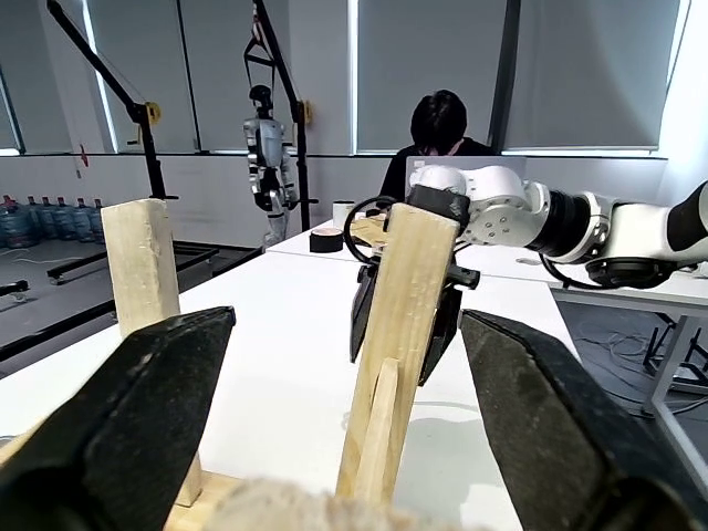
Please compare the spot at pixel 220,312 and the spot at pixel 300,416 and say which is nearer to the camera.
Answer: The spot at pixel 220,312
How long would a straight line from the spot at pixel 450,247 to the spot at pixel 491,488 be?
Answer: Roughly 23.5 centimeters
which one is more distant the spot at pixel 660,245 or the spot at pixel 449,202
Answer: The spot at pixel 660,245
I want to know how far the spot at pixel 449,202 is from the spot at pixel 300,416.
Answer: Roughly 25.5 centimeters
Tell me how far into the scene the spot at pixel 450,247 sits, measured from the camera.
Answer: Roughly 16.8 centimeters
